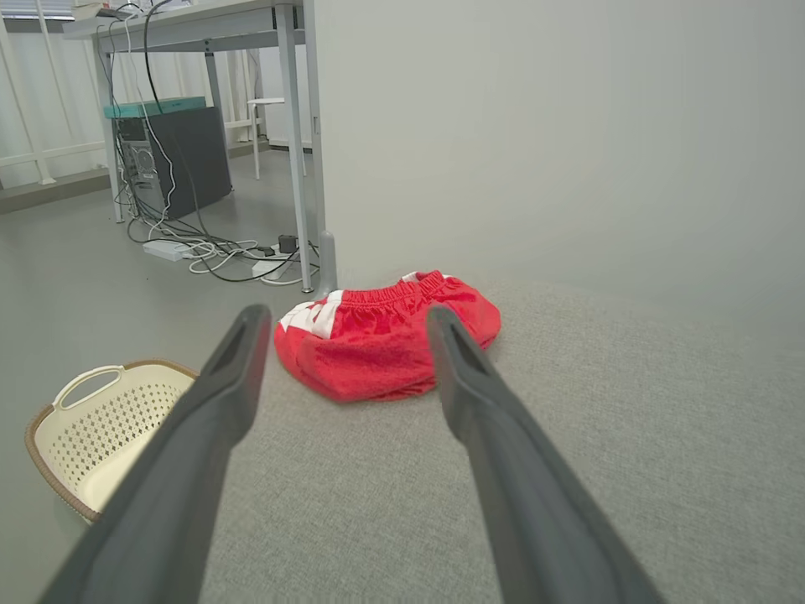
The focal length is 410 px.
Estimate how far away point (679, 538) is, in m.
0.21
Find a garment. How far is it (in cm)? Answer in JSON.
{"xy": [377, 344], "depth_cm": 29.7}
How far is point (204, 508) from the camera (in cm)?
6.5
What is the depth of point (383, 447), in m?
0.28
